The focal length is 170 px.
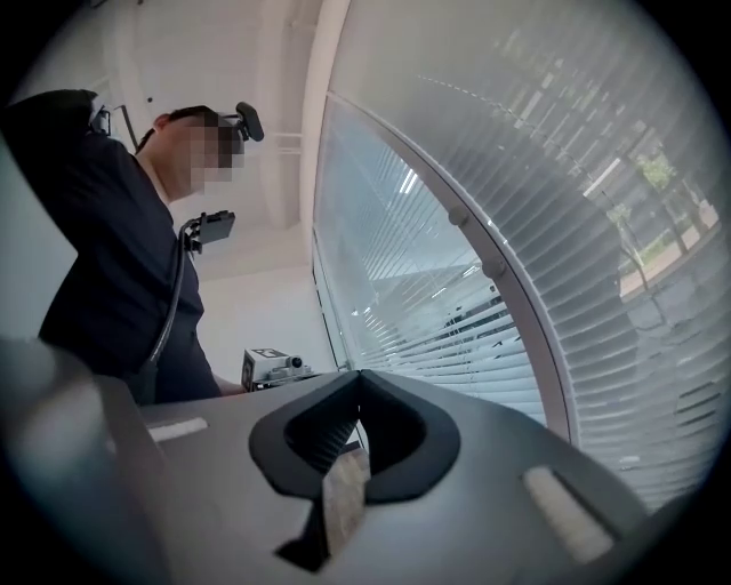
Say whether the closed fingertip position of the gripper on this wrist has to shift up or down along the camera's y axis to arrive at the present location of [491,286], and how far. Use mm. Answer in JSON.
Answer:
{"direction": "up", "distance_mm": 53}

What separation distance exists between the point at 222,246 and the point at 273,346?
1.840m

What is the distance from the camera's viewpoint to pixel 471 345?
0.922 ft

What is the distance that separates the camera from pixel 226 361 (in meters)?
1.605

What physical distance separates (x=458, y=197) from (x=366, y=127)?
1.470ft

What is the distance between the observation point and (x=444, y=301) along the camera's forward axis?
33.2 centimetres

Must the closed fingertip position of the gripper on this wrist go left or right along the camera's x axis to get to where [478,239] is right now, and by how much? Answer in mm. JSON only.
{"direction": "right", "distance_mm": 175}

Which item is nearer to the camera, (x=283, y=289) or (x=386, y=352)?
(x=386, y=352)

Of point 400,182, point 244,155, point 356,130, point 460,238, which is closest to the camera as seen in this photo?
point 460,238

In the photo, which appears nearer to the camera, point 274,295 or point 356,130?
point 356,130

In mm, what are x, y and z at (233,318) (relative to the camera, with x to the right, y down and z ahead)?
(-1614, 398, 1836)

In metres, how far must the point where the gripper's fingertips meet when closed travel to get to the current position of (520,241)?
0.237

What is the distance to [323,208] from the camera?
1134 mm

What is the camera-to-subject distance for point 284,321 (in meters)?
1.935

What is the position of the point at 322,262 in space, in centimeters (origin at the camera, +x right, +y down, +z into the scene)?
(-32.3, -19.0, 133.7)

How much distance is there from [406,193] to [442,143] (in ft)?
0.473

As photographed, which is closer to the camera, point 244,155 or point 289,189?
point 244,155

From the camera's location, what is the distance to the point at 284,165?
6.075 feet

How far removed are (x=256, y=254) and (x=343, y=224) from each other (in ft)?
6.811

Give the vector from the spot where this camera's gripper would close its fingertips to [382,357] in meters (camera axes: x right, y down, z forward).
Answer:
(0.084, 0.241, 0.577)

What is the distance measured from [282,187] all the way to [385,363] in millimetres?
2542

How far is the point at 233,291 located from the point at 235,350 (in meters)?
0.768

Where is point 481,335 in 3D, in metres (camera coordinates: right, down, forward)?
(0.201, 0.084, 0.255)

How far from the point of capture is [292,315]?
1981 mm

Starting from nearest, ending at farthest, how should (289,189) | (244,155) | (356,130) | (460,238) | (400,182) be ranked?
(460,238) → (400,182) → (356,130) → (244,155) → (289,189)

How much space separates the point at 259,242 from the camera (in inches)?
93.75

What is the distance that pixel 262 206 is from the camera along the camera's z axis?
7.265 feet
